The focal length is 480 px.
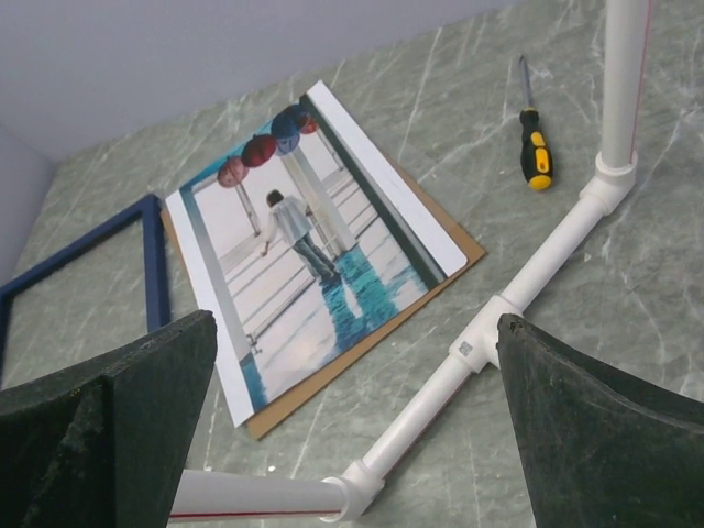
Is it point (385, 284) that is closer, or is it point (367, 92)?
point (385, 284)

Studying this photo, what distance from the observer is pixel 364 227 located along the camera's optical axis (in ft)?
1.820

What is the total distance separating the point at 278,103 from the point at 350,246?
0.312m

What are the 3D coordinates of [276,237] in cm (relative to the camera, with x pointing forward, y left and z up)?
(60.9, 9.5, 3.4)

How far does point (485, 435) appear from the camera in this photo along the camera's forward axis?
0.403 metres

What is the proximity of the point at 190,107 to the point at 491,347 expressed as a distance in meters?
0.679

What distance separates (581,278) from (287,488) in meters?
0.305

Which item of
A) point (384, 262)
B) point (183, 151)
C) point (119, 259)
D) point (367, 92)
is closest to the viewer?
point (384, 262)

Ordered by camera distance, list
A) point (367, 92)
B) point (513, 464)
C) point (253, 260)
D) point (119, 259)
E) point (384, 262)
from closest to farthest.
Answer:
point (513, 464) < point (384, 262) < point (253, 260) < point (367, 92) < point (119, 259)

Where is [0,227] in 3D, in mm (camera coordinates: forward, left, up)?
(871, 627, 66)

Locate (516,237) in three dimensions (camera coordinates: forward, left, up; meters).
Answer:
(0.471, -0.165, 0.027)

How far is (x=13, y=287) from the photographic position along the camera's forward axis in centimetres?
80.4

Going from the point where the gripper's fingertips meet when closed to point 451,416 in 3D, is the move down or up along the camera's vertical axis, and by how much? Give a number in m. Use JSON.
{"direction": "down", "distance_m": 0.118}

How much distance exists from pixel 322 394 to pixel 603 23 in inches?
20.72

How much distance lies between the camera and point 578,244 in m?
0.423

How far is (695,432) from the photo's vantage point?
0.185 ft

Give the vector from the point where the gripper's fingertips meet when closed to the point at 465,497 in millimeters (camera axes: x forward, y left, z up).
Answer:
(240, -93, -175)

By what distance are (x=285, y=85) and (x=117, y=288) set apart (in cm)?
39.9

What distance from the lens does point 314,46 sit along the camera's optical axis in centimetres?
70.8

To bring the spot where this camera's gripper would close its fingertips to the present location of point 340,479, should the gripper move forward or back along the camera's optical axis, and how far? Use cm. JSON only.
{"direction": "forward", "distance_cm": 24.7}

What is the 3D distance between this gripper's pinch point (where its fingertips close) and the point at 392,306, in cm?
34.6

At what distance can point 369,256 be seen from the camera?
0.533 m

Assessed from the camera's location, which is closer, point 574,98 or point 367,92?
point 574,98

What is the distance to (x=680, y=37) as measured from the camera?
48.7 centimetres

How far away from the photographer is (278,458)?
0.480 m

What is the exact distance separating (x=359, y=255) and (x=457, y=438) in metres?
0.222

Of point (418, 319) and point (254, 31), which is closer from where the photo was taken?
point (418, 319)
